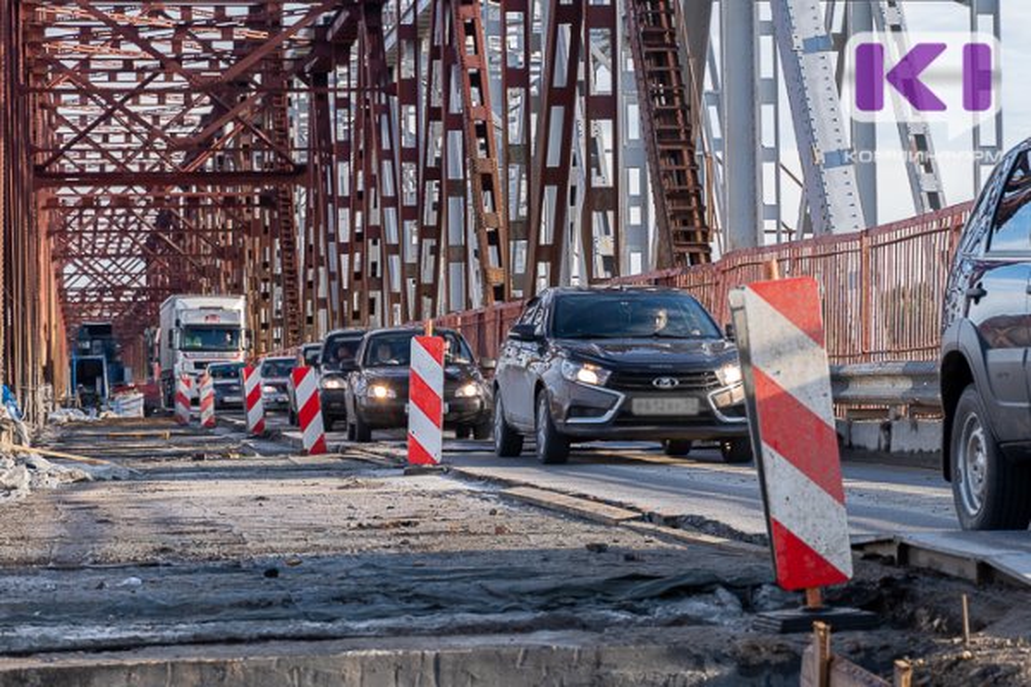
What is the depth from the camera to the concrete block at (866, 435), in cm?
1942.2
